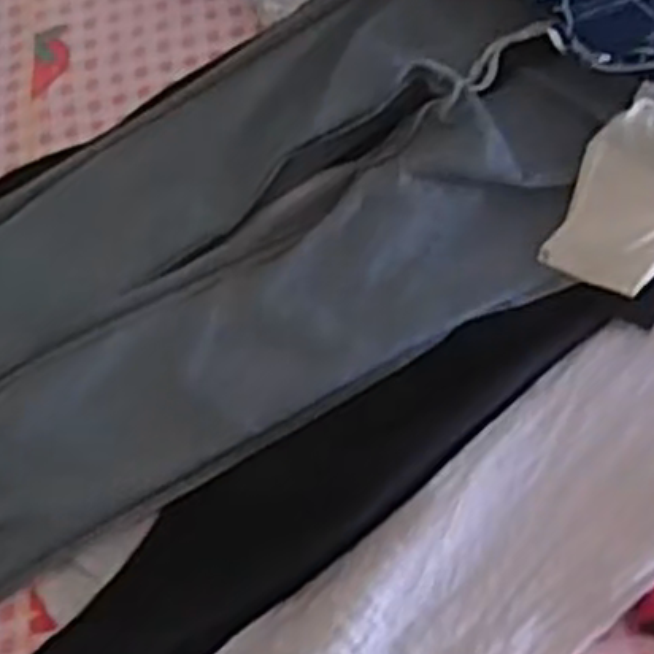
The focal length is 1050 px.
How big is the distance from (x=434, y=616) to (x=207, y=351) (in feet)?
1.007

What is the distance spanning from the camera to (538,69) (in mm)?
979

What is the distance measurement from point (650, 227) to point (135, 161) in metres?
0.504

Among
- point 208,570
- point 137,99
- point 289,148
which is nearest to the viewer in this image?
point 208,570

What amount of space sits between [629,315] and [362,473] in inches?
10.79

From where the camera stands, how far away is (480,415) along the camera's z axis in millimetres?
910

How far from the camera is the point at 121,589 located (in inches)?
35.66

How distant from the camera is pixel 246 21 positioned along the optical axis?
1.212m

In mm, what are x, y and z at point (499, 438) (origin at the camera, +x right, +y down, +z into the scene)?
(149, 97, 903)

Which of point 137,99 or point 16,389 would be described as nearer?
point 16,389

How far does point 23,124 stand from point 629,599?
807 millimetres

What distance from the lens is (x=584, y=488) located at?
34.53 inches

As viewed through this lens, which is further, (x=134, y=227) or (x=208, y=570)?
(x=134, y=227)

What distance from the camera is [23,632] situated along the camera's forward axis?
0.941 metres

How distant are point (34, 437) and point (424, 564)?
0.371 metres

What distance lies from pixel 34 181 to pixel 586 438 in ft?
2.074

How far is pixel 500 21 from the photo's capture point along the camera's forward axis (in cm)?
100.9

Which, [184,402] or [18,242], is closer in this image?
[184,402]

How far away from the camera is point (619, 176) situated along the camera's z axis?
0.912 meters

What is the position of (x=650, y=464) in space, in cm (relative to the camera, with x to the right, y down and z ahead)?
(27.3, 11.6, 87.4)

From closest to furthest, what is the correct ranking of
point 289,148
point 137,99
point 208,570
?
point 208,570
point 289,148
point 137,99

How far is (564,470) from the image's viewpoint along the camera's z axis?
88.7 centimetres

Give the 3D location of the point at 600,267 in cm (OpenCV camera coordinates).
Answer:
(23.9, -5.2, 90.7)
